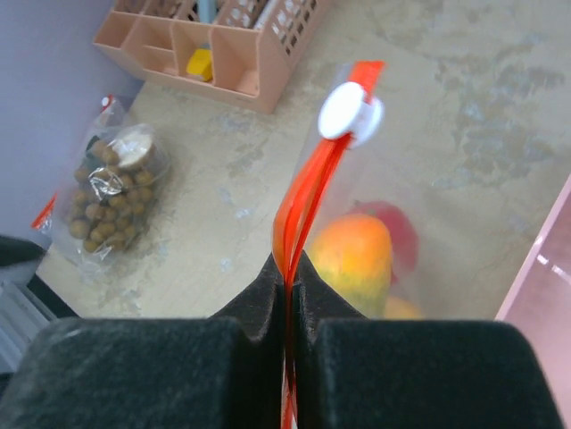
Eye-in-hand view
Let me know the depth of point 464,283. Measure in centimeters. 33.9
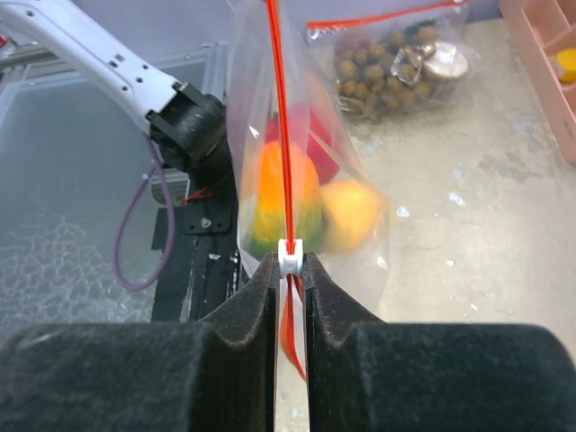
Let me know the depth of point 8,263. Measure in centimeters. 53.0
